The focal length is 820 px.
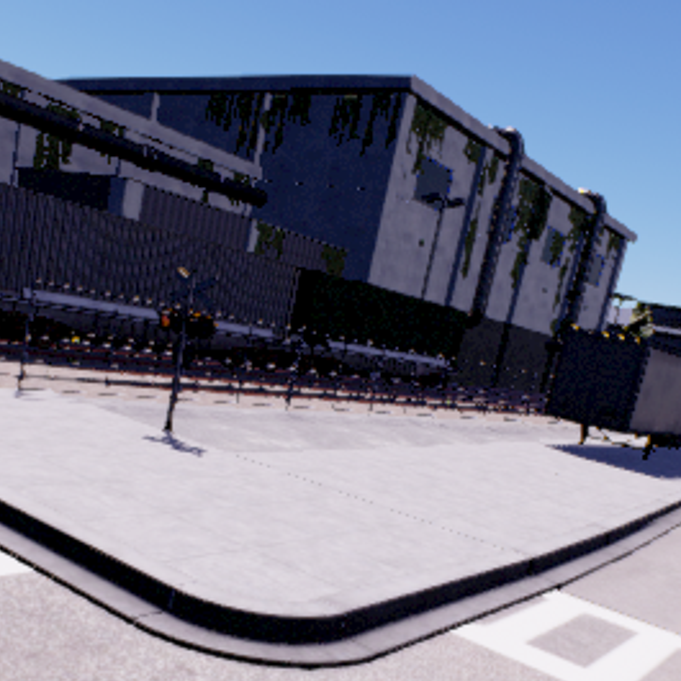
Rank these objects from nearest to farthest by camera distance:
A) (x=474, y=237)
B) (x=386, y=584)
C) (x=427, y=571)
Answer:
(x=386, y=584) → (x=427, y=571) → (x=474, y=237)

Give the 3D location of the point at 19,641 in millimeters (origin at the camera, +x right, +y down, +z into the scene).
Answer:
(-2343, 2185, 5578)

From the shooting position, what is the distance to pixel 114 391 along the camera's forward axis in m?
17.8

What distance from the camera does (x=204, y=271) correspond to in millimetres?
26409

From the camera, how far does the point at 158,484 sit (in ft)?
33.5

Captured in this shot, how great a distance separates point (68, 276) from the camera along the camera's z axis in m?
22.4

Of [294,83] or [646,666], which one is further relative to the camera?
[294,83]

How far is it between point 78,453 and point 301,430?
8999mm

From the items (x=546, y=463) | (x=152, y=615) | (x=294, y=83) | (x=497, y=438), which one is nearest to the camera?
(x=152, y=615)

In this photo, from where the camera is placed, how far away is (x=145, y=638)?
20.0ft

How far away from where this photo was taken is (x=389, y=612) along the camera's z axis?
24.7 feet

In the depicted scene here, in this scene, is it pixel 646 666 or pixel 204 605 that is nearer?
pixel 204 605

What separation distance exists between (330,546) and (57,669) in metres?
4.13

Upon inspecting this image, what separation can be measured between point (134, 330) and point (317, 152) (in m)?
28.6

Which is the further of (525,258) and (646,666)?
(525,258)

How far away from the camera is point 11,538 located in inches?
298

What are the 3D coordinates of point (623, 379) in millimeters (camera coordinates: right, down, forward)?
(8396, 1328, 25304)

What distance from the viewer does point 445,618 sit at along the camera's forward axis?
7908mm

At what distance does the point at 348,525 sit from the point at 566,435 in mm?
27527

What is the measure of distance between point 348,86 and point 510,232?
735 inches

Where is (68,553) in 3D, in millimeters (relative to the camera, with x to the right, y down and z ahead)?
(-2579, 2020, 7404)

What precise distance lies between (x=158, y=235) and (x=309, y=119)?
2839 centimetres

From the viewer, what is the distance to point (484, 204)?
57.5 m
